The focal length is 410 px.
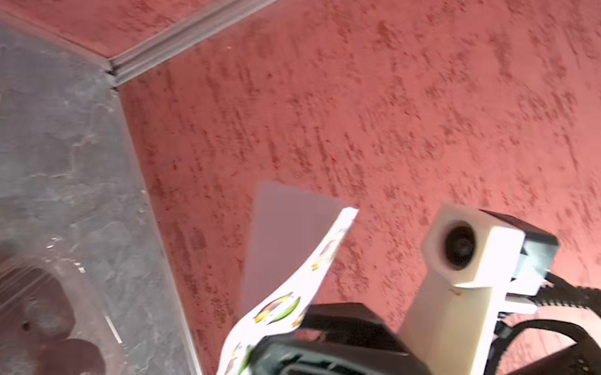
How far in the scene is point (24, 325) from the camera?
30.5 cm

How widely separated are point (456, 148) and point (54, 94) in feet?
1.950

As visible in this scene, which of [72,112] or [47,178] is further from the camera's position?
[72,112]

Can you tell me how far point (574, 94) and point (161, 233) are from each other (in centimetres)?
69.2

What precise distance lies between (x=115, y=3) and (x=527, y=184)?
660mm

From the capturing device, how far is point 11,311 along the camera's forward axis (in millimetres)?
295

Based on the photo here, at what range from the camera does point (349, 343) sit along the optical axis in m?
0.210

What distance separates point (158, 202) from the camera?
0.767m

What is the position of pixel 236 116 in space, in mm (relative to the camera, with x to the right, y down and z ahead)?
(-119, -117, 738)

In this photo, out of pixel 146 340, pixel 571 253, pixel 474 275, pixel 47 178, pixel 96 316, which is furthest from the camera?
pixel 571 253

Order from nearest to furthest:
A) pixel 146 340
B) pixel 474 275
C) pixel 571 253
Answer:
pixel 474 275
pixel 146 340
pixel 571 253

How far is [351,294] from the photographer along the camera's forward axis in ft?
2.332

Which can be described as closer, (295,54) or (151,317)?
(151,317)

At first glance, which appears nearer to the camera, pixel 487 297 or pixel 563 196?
pixel 487 297

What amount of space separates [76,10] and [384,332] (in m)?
0.596

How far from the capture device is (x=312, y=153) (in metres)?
0.718

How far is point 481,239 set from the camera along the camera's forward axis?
19.6 cm

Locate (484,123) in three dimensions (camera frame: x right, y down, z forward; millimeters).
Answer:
(268, -86, 677)

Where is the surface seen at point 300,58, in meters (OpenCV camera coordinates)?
(-0.007, -0.201, 0.719)

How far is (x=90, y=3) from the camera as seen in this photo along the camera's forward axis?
0.570m

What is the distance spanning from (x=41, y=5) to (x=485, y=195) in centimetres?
68.8

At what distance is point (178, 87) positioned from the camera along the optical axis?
754 mm

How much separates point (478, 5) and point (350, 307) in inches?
23.47
